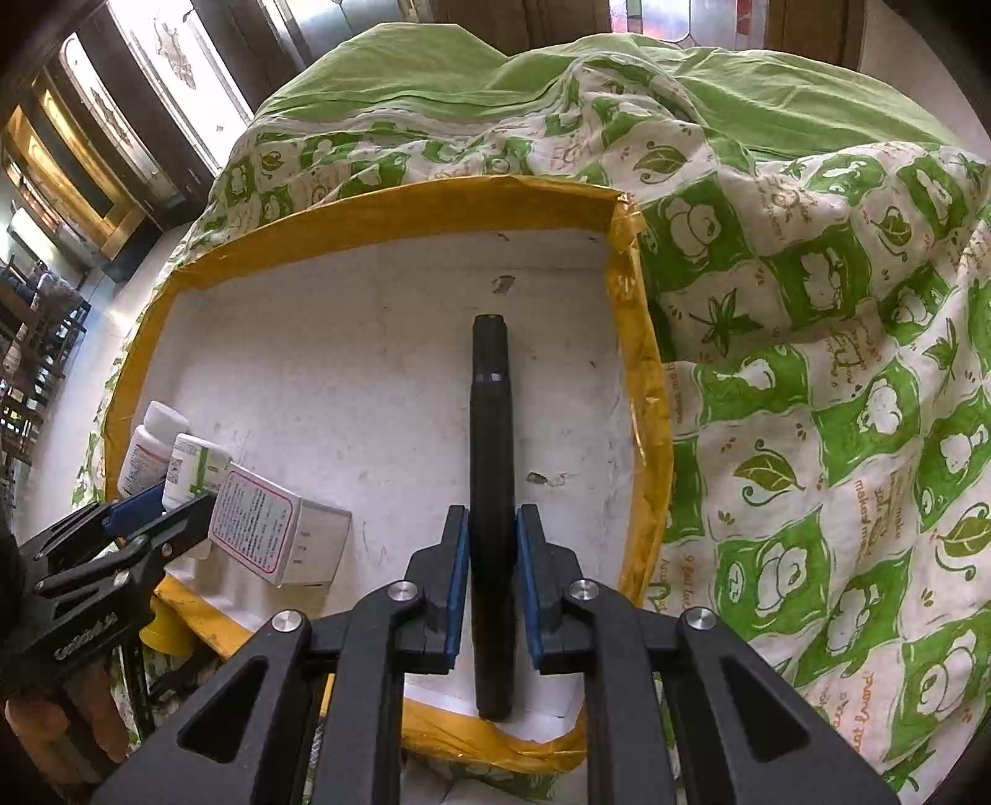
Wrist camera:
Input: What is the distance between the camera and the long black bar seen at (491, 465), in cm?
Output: Roughly 12 cm
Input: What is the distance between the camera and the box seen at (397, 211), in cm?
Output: Roughly 14 cm
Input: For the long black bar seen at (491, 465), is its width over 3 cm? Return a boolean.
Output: False
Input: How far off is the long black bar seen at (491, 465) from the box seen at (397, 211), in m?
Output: Roughly 0.11 m
